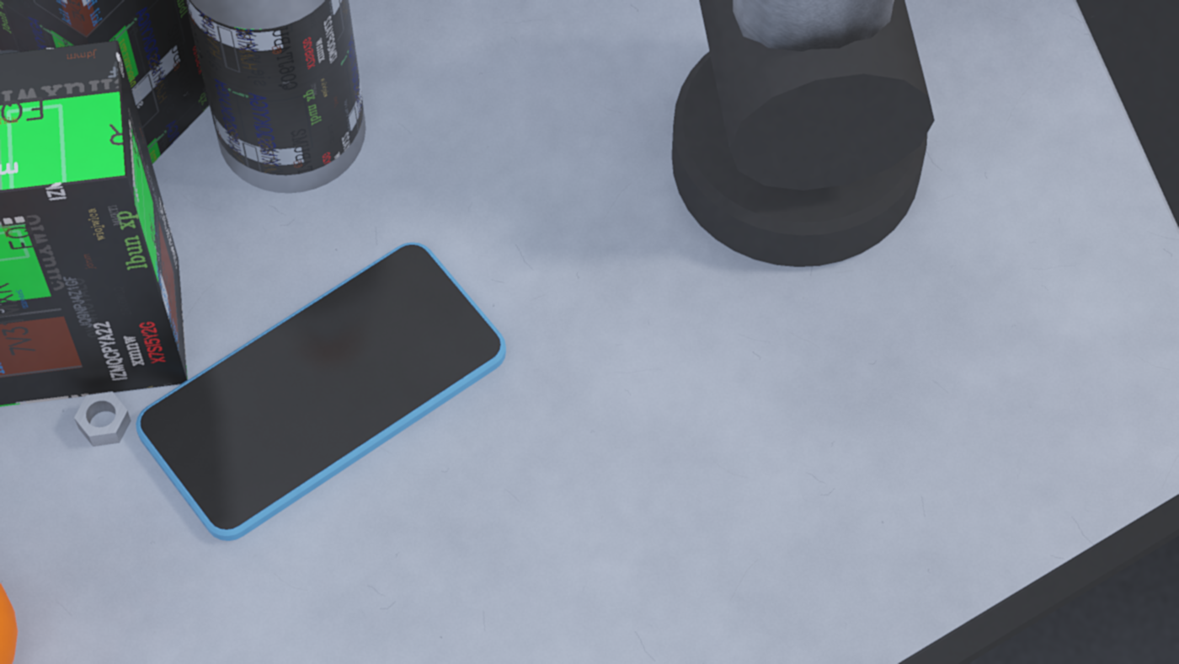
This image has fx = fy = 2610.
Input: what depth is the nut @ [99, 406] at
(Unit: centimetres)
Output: 109.6
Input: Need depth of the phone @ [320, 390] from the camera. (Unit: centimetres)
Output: 109.6
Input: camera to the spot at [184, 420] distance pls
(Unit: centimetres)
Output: 109.0
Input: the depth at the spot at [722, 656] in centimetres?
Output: 104.8
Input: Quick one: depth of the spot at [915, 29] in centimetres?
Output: 119.4
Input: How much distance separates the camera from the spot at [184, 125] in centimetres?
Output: 116.4
